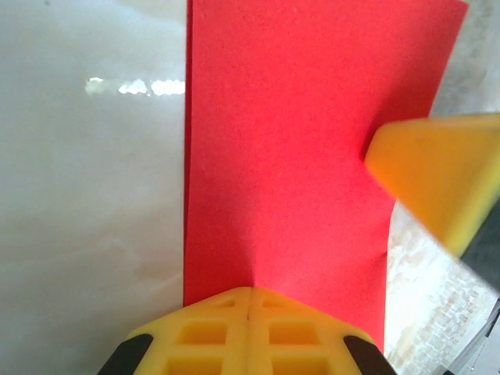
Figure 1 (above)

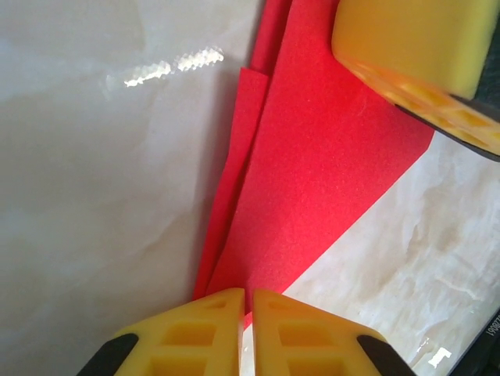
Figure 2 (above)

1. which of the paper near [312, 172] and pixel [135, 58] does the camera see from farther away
The paper near [312, 172]
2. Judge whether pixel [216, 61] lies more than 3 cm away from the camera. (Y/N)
Y
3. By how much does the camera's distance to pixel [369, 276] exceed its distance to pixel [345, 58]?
Around 5.5 cm
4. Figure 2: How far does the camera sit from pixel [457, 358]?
Around 26.1 cm
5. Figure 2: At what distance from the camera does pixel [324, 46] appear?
Around 8.5 cm
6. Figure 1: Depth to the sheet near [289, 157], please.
Around 7.3 cm
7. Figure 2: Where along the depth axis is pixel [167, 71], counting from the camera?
Around 6.5 cm
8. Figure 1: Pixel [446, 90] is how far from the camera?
Around 10.6 cm
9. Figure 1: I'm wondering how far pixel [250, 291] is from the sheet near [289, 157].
Around 3.8 cm
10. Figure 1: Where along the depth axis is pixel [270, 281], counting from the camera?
Around 8.7 cm
